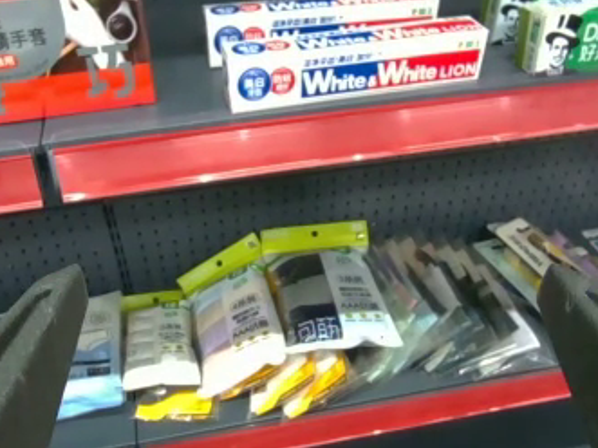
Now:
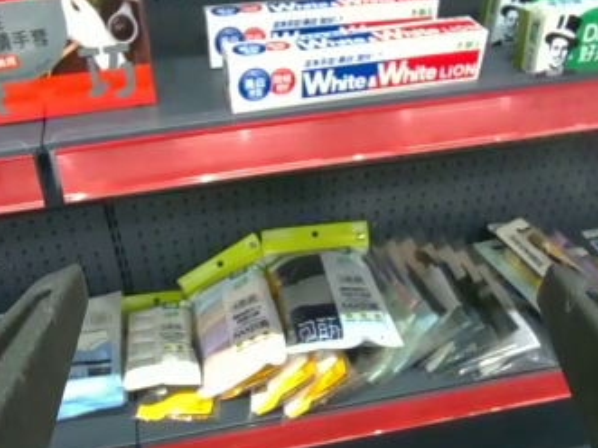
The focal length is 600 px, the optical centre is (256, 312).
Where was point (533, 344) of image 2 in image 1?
[533, 344]
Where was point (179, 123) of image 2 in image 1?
[178, 123]
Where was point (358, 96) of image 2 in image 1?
[357, 96]
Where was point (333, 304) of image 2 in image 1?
[332, 304]
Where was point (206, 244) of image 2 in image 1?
[205, 244]
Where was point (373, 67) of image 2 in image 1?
[372, 67]
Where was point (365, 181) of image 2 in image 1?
[365, 181]
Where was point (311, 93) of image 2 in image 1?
[310, 92]
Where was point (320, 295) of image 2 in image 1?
[320, 295]
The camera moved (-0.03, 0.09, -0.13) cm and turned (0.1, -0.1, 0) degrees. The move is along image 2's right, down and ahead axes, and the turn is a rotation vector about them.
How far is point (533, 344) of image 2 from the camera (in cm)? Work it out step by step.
Match in image 1: (533, 344)
Lens distortion: small
Without the rotation = (533, 344) rotated by (-0.1, 0.1, 0) degrees = (534, 345)
Disparity in x = 534 - 533 = 1 px, too small to triangulate
Depth by eye: about 79.9 cm
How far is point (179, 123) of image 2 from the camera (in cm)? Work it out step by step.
Match in image 1: (178, 123)
Lens distortion: small
Without the rotation = (178, 123) rotated by (-0.1, 0.1, 0) degrees = (179, 124)
Disparity in y = 124 - 123 = 1 px, too small to triangulate
Depth by eye: about 46.1 cm
